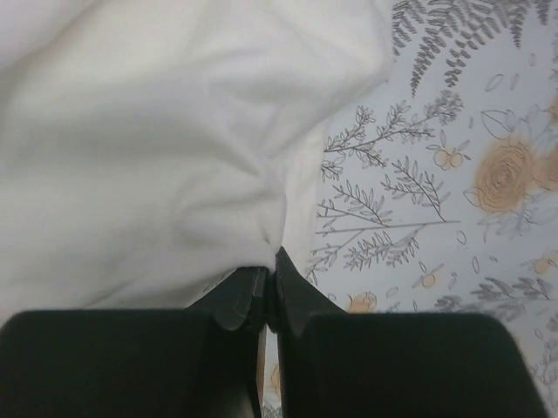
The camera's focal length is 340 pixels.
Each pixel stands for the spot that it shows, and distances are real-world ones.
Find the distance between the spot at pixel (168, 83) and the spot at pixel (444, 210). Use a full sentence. The vector from the spot at pixel (168, 83) to the spot at pixel (444, 210) has a length of 16.6 cm.
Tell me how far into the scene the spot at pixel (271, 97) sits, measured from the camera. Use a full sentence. The spot at pixel (271, 97) sits 14.2 cm from the camera.
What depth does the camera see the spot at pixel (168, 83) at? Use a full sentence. From where the picture was taken, the spot at pixel (168, 83) is about 13.1 cm away.
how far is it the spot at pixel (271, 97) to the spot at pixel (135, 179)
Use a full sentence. The 3D distance between the spot at pixel (271, 97) and the spot at pixel (135, 179) comes to 6.8 cm.
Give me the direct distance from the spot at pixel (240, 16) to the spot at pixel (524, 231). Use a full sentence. distance from the spot at pixel (240, 16) to the spot at pixel (524, 231) is roughly 21.7 cm
